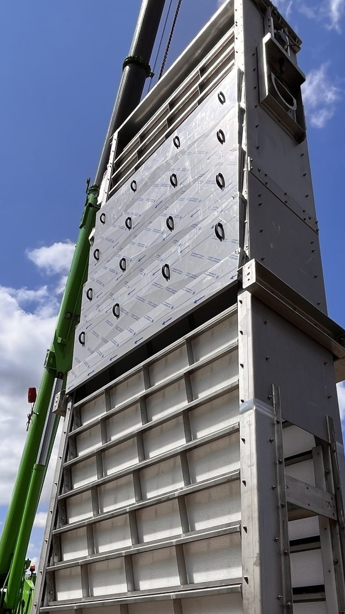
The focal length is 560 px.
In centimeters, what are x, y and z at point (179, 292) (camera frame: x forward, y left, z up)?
(434, -6, 9)

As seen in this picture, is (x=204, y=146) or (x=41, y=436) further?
(x=41, y=436)

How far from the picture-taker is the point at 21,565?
855cm

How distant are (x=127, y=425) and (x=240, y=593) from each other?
1923 millimetres

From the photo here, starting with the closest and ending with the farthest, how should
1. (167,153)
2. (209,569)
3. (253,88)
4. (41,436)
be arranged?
(209,569) < (253,88) < (167,153) < (41,436)

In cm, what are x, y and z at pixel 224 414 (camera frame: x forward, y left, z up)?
(353, -33, -69)

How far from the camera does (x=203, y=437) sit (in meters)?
3.52

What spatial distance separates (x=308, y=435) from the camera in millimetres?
3841

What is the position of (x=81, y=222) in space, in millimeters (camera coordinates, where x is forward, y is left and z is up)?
(10468, 1605, 1434)

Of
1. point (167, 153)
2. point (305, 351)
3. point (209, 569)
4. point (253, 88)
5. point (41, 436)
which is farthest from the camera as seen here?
point (41, 436)

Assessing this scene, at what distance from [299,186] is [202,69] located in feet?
4.86

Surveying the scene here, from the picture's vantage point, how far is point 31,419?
9.43 meters

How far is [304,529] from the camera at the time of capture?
3.85 meters

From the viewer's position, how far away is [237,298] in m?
3.78

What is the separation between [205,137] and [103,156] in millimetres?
4400

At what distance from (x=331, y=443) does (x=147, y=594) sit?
1581 mm

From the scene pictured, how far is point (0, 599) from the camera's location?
27.8 feet

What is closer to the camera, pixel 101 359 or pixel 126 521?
pixel 126 521

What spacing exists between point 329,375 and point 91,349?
238 cm

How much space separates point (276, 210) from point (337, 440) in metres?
1.71

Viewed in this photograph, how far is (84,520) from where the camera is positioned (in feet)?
14.7

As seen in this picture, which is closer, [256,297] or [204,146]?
[256,297]

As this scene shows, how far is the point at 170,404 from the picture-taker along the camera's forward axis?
4078 mm
